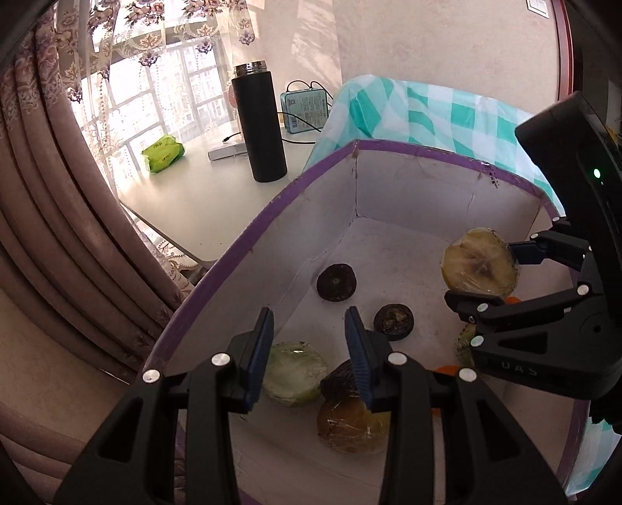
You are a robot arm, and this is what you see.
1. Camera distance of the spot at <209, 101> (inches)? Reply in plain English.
The camera is separated from the spot at <209, 101> by 36.6 inches.
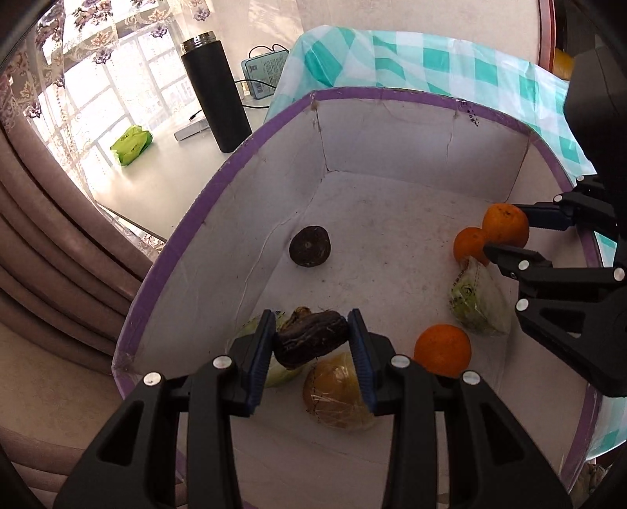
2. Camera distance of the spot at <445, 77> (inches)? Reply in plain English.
The camera is separated from the spot at <445, 77> by 13.1 inches.
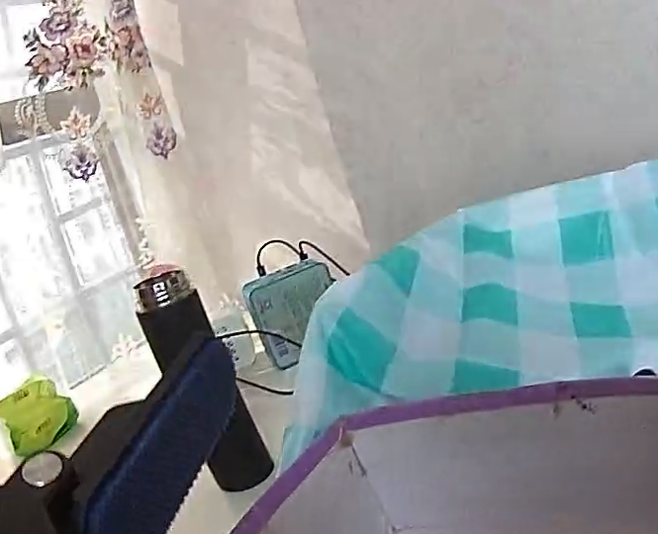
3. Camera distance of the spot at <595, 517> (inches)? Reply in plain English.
The camera is separated from the spot at <595, 517> by 15.1 inches.
